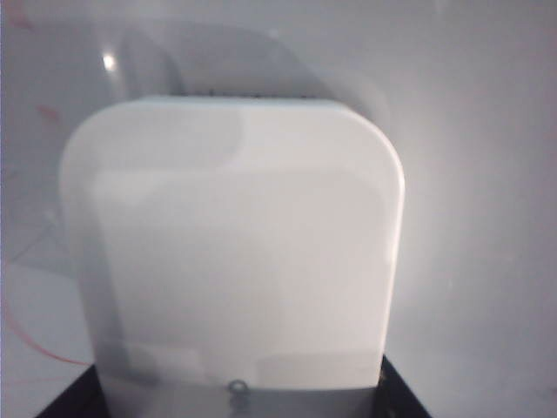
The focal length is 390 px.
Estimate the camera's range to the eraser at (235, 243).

The eraser at (235, 243) has a depth from the camera of 77 millimetres.

